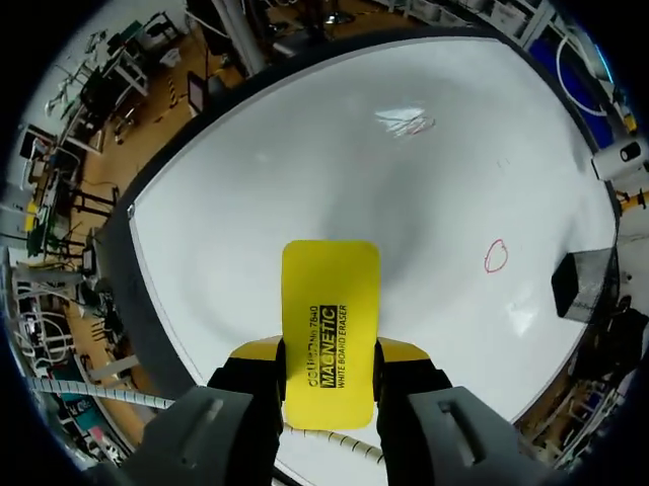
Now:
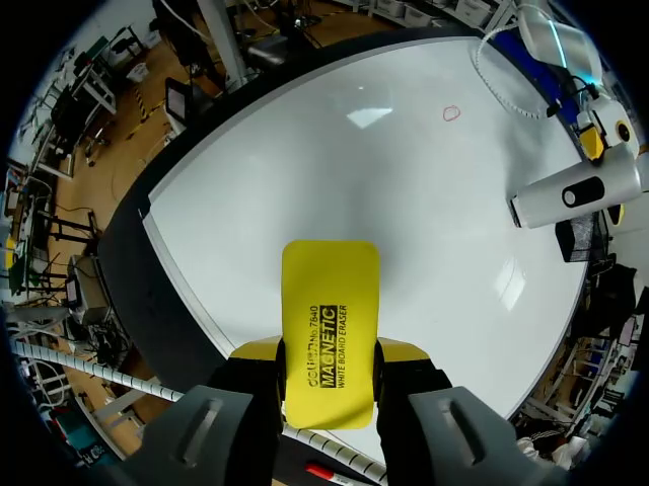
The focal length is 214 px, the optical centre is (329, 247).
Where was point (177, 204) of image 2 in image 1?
[150, 212]
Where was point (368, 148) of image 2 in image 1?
[297, 170]
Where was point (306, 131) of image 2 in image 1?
[246, 153]
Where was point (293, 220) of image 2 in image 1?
[219, 240]
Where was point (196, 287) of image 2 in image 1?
[155, 282]
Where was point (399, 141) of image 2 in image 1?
[335, 161]
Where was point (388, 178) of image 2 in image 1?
[310, 205]
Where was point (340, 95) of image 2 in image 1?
[288, 111]
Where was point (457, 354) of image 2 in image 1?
hidden
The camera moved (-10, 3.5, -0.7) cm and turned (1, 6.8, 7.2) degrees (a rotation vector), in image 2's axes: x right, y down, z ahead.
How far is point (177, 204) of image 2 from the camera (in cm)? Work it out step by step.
Same point in image 1: (150, 212)
Lens distortion: too large to triangulate
Depth by eye ≈ 18.4 cm
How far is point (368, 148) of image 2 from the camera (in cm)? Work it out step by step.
Same point in image 1: (297, 170)
Lens distortion: too large to triangulate
Depth by eye ≈ 19.4 cm
